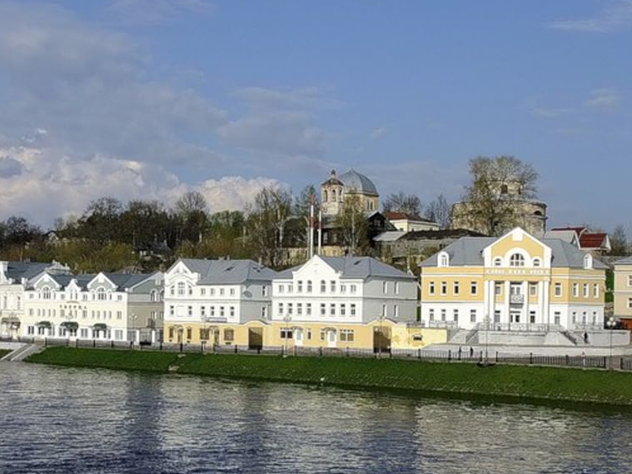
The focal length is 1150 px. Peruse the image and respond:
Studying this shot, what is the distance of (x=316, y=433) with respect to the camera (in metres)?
46.8

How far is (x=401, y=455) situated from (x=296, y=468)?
14.7 ft

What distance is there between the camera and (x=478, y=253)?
80267 millimetres

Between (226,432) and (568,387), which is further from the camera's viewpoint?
(568,387)

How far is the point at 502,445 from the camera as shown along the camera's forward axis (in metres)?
43.9

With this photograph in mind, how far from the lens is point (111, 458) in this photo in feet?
133

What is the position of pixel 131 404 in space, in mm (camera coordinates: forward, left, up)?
(55807, 9032, -8216)

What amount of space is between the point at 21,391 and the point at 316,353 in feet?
69.7

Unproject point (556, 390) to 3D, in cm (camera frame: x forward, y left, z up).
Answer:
(5958, -1231, -788)

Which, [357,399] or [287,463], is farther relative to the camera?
[357,399]

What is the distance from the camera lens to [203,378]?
70525mm

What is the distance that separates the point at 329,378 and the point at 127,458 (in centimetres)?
2826

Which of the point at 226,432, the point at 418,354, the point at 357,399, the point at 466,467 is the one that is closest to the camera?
the point at 466,467

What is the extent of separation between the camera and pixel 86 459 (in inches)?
1588

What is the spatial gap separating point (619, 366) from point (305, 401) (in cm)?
1720

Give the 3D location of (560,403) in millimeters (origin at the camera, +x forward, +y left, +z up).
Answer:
(57829, -12149, -8317)

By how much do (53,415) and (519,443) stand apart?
2065 centimetres

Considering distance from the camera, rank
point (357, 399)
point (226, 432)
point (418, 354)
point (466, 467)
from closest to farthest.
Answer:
point (466, 467), point (226, 432), point (357, 399), point (418, 354)

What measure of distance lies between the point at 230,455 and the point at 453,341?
113 feet

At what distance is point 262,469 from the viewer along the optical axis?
39.1 m

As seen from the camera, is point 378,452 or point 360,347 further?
point 360,347

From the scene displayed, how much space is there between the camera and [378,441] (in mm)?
44602

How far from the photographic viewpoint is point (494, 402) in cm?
5862
